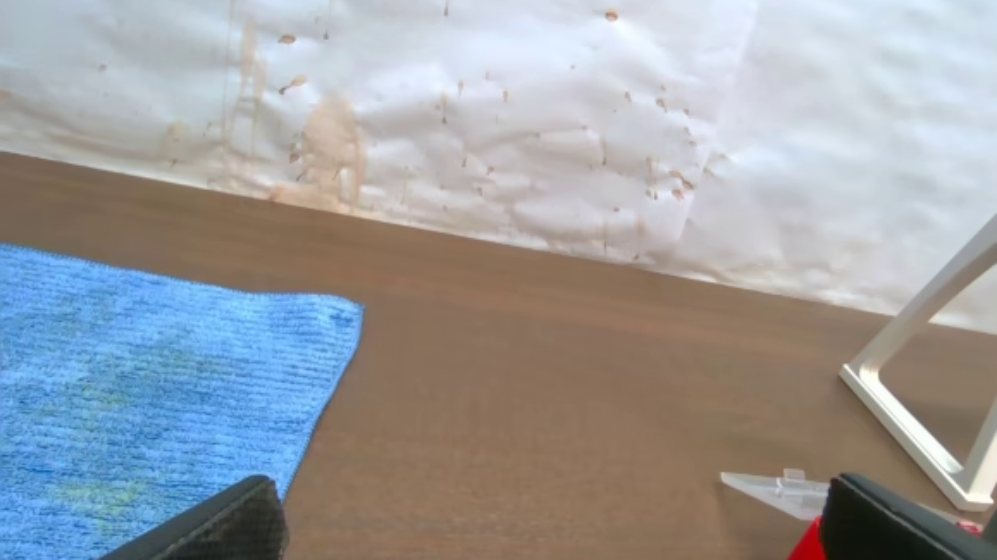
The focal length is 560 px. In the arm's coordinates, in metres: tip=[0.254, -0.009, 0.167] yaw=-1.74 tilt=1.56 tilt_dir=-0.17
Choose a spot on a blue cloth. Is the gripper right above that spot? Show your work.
Blue cloth: pixel (169, 376)
Where the gripper would land: below the picture
Gap right in the picture ≈ -0.195 m
Gap up in the picture ≈ 0.187 m
Picture right, in the arm's axes = (cos(yaw), sin(yaw)) = (cos(-1.74), sin(-1.74)) = (-0.168, -0.986)
Picture up, in the arm's axes = (-sin(yaw), cos(yaw)) = (0.986, -0.168)
Move = gap right × picture right + gap up × picture up = -0.195 × (-0.168, -0.986) + 0.187 × (0.986, -0.168) = (0.217, 0.161) m
Goal = tip + move = (0.254, -0.009) + (0.217, 0.161) = (0.471, 0.152) m
Length of the move = √(0.217² + 0.161²) = 0.270 m
Lined up (within 0.02 m)? 0.270 ≥ 0.02, so no
